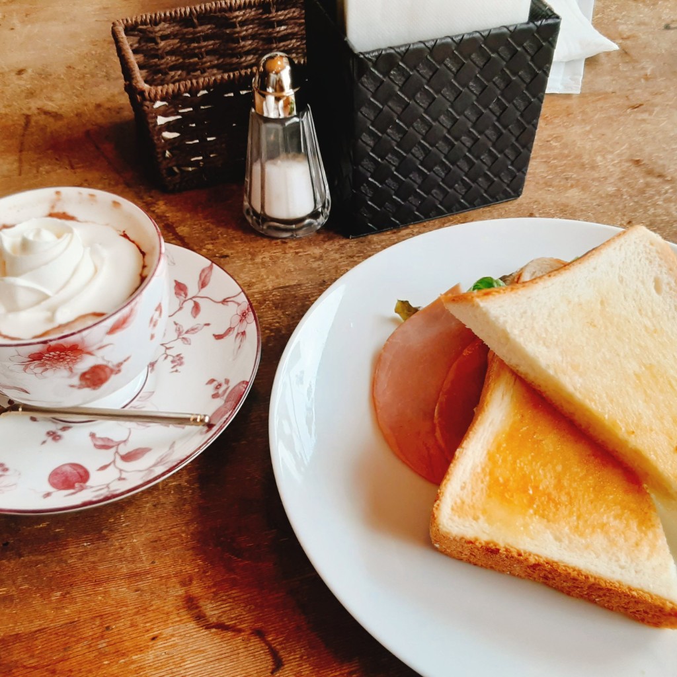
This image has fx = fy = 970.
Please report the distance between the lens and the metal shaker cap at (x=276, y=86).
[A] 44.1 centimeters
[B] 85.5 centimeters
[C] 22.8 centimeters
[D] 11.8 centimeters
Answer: [A]
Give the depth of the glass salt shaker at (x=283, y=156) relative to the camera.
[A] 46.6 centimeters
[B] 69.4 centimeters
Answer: [A]
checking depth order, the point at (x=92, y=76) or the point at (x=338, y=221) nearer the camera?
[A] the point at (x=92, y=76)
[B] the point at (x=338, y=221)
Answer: [B]
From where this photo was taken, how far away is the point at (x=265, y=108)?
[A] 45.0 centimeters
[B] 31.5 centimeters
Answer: [A]
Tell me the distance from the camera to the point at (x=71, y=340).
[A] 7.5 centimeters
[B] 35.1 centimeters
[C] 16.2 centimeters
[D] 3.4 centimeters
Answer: [B]
